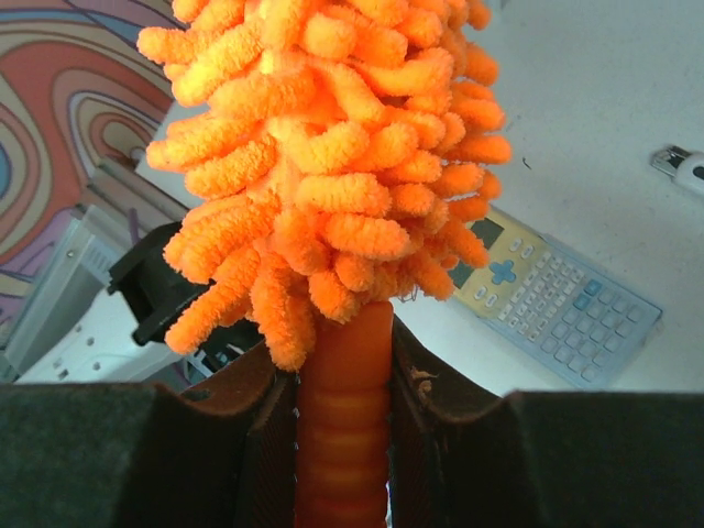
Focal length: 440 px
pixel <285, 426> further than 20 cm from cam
No
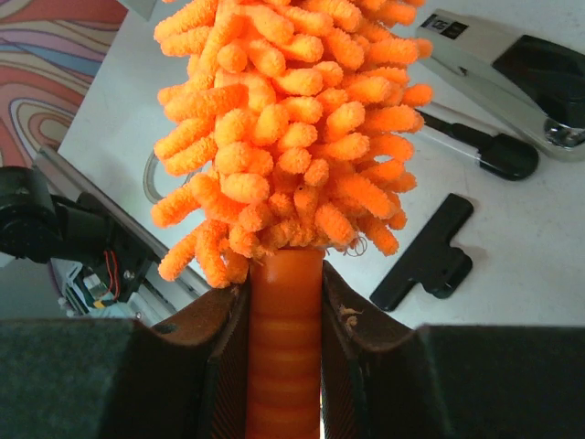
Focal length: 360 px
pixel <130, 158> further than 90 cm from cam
No
